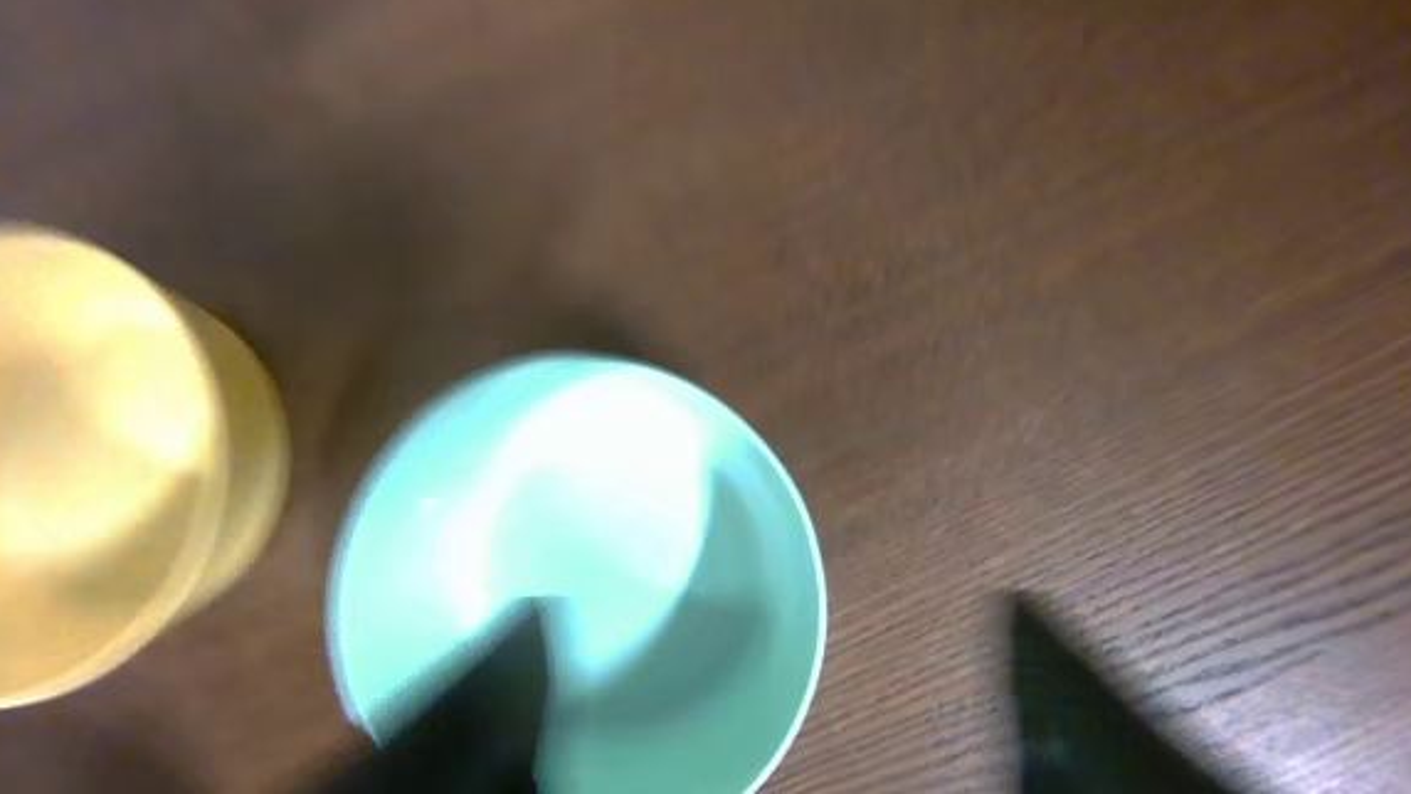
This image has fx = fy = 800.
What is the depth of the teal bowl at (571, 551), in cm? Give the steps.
Real size ≈ 14.7 cm
Opposite edges: (331, 574), (822, 574)
Size in the image = 822 − 331 = 491 px
Depth = focal length × real size / size in the image = 800 × 14.7 / 491 = 24.0 cm
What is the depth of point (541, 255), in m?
0.250
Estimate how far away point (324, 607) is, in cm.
24.1
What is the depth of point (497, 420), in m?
0.242
